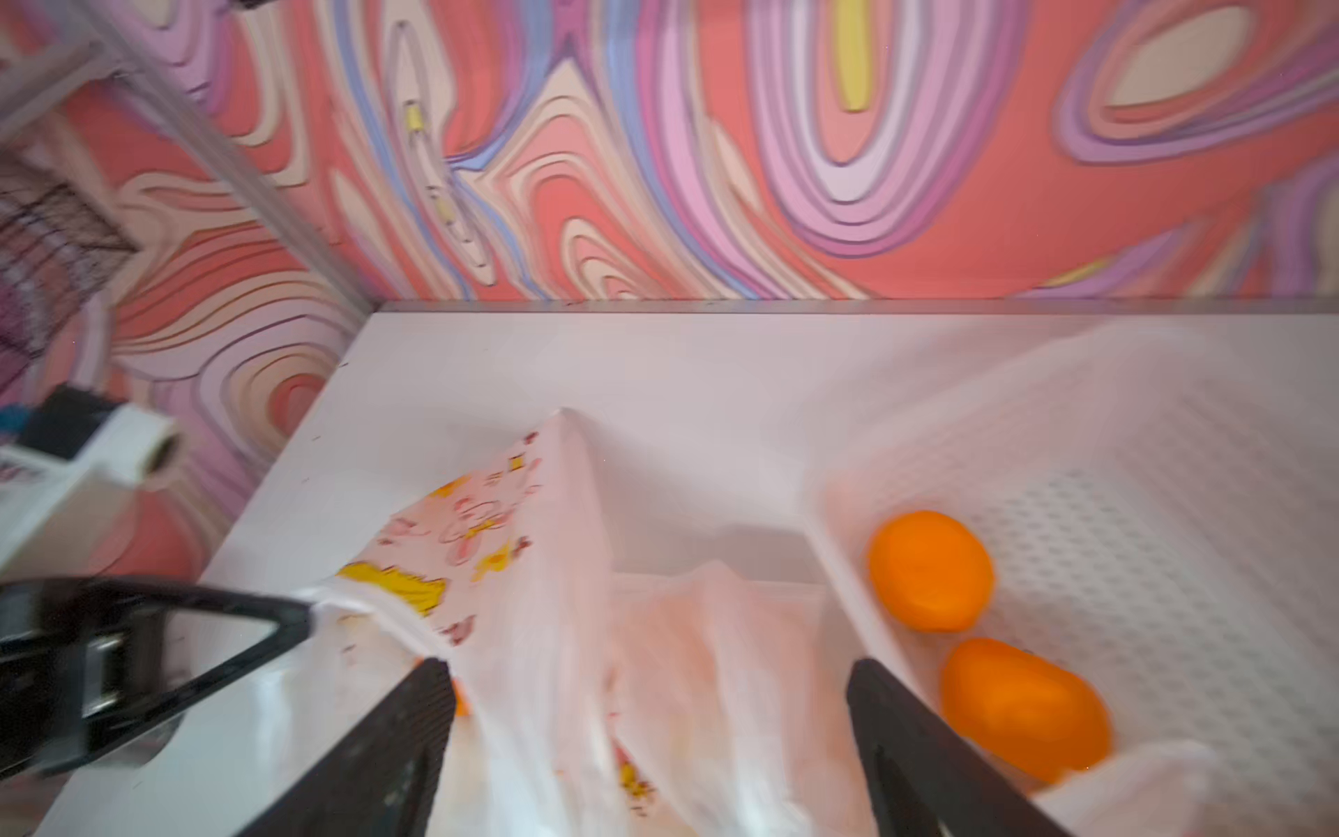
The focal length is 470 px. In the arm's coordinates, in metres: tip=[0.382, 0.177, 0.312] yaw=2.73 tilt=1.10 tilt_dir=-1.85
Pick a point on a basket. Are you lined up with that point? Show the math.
Basket: pixel (1160, 471)
Going straight down, the gripper lands at: (733, 738)
Gap right in the picture ≈ 0.286 m
Gap up in the picture ≈ 0.145 m
Picture right, in the arm's axes = (cos(yaw), sin(yaw)) = (cos(2.73), sin(2.73)) = (-0.916, 0.400)
Picture up, in the arm's axes = (-sin(yaw), cos(yaw)) = (-0.400, -0.916)
Move = gap right × picture right + gap up × picture up = 0.286 × (-0.916, 0.400) + 0.145 × (-0.400, -0.916) = (-0.320, -0.018) m
Goal = tip + move = (0.382, 0.177) + (-0.320, -0.018) = (0.062, 0.159) m
Length of the move = √((-0.320)² + (-0.018)²) = 0.321 m
Lined up (within 0.02 m)? 0.321 ≥ 0.02, so no
